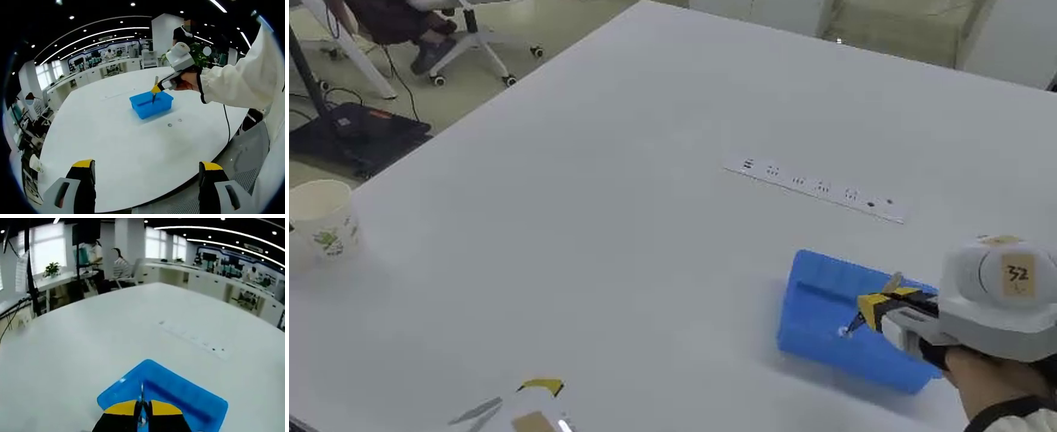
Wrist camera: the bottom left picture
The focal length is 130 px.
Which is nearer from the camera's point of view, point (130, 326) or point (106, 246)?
point (130, 326)

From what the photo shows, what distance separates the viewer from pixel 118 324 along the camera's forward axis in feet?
1.485

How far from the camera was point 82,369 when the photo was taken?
0.897 feet

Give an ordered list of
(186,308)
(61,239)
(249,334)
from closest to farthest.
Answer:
1. (249,334)
2. (186,308)
3. (61,239)

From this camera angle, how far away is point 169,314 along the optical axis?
531mm

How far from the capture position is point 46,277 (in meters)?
2.344

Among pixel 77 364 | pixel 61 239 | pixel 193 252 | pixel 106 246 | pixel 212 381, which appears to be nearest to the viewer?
pixel 212 381

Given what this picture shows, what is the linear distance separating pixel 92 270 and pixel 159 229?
4.009 m

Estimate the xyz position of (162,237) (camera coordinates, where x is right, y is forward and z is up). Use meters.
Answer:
(0.810, 4.629, 3.656)

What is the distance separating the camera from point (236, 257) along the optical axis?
11.338 feet

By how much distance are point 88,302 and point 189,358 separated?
0.560 metres

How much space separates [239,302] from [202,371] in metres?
4.050

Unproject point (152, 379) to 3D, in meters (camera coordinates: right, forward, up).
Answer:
(0.019, 0.239, -0.104)

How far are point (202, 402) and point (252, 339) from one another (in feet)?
1.325

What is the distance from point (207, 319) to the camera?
20.18 inches

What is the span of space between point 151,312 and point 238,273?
4.808 metres

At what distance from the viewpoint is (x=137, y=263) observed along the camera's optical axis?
218.7cm

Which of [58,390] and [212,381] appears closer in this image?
[58,390]

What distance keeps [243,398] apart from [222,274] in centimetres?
509.6

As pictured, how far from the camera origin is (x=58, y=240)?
2.773 m

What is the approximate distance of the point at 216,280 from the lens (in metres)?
2.007

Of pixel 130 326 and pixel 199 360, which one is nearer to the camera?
pixel 199 360

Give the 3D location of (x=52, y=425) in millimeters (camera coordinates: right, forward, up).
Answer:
(-161, 144, -172)
